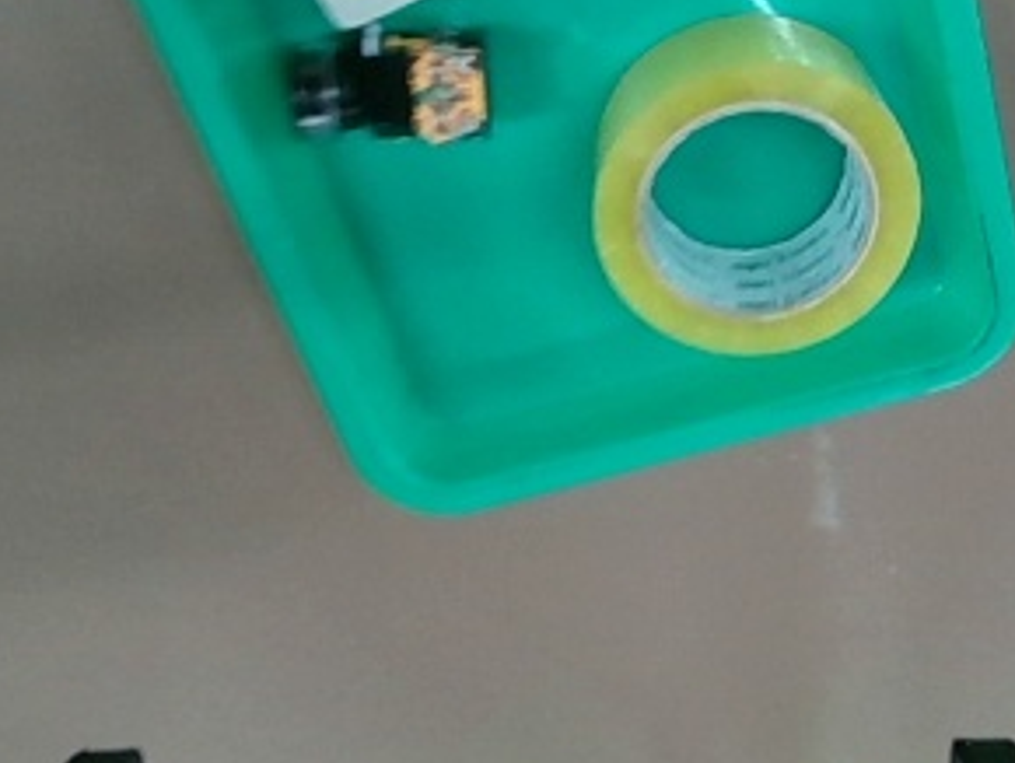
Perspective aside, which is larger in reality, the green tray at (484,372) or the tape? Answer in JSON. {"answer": "green tray"}
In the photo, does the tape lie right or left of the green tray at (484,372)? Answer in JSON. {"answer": "right"}
